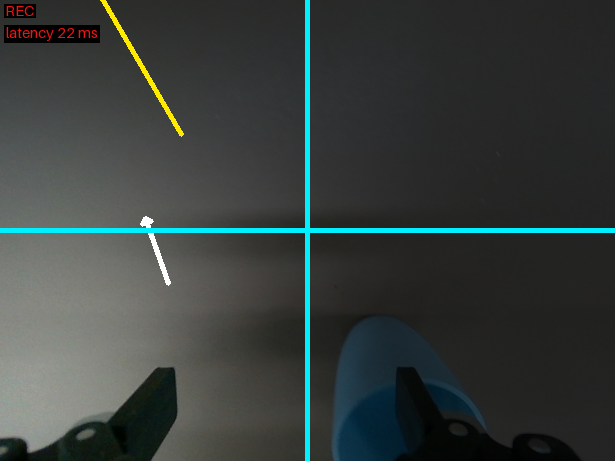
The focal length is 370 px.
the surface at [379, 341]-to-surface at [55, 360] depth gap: 5.9 centimeters.
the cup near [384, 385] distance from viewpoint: 18.2 centimeters.
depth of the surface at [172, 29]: 23.8 centimeters.
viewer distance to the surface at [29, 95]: 24.8 centimeters.
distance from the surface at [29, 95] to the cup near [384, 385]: 28.8 centimeters.
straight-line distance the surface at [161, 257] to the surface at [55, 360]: 12.8 centimeters.
